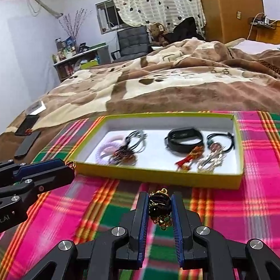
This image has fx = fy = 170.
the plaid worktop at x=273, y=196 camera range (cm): 17
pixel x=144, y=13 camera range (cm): 205
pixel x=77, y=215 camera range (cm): 23
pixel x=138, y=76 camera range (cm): 95
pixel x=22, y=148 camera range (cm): 60
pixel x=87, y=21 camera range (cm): 220
